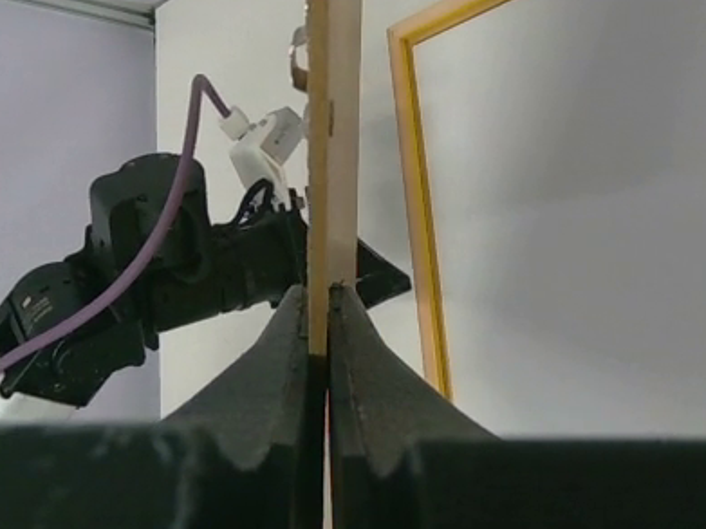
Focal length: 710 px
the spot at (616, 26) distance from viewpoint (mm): 523
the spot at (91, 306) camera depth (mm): 421
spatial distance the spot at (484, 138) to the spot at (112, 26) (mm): 749
